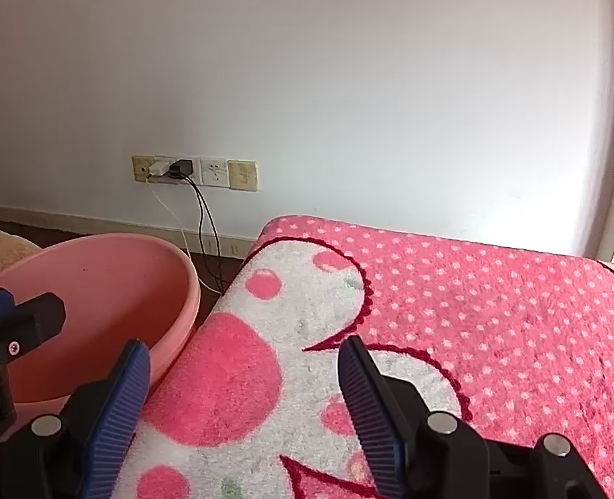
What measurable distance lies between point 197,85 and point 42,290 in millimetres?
837

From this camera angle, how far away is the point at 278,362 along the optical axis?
0.27m

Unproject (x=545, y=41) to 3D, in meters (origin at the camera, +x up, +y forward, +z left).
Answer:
(0.460, 0.731, -0.563)

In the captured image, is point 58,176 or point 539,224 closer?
point 539,224

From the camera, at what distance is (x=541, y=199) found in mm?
923

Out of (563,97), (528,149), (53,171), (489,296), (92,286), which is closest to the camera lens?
(489,296)

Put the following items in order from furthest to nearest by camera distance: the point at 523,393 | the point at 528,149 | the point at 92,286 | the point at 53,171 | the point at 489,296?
the point at 53,171, the point at 528,149, the point at 92,286, the point at 489,296, the point at 523,393

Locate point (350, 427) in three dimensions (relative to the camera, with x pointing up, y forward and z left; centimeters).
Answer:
(-10.4, 22.5, -2.8)

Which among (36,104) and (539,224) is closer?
(539,224)

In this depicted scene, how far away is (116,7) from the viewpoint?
94.3 cm

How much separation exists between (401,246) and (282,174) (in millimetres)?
766

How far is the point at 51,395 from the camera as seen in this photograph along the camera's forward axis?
35.4cm

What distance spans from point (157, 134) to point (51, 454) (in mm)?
1208

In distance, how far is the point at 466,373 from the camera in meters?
0.26

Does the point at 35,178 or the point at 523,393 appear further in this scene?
the point at 35,178

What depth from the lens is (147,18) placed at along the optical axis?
0.95m

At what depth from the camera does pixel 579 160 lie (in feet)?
2.76

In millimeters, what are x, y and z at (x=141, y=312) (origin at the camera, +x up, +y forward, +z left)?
(-65, 385, 165)

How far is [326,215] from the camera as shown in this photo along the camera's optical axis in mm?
1122

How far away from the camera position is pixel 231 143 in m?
1.09

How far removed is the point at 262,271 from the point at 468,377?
18.5cm

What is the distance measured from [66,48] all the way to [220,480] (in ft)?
4.50

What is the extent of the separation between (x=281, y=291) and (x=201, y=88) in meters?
0.88
